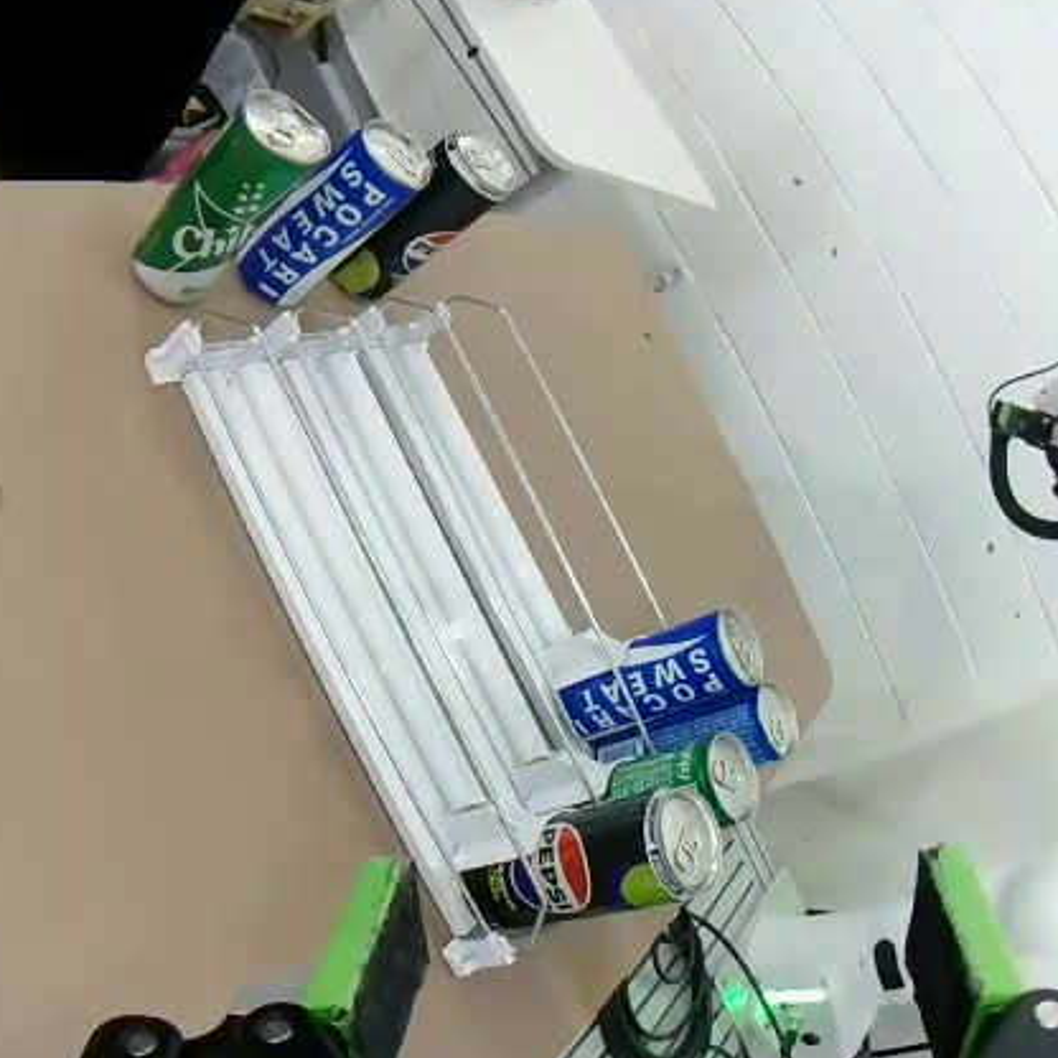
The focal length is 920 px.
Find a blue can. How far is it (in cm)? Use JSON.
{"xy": [703, 659], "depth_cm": 54.3}
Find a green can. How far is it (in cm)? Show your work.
Position in the image: (715, 766)
Edges: (633, 759), (758, 786)
Apparent size = √((758 − 633)² + (786 − 759)²) = 128 px
Real size ≈ 7.2 cm
Depth = focal length × real size / apparent size = 920 × 7.2 / 128 = 51.8 cm
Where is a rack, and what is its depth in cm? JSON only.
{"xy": [410, 583], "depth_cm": 54.8}
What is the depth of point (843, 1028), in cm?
87.2
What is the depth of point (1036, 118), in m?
1.465
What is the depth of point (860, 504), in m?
1.831
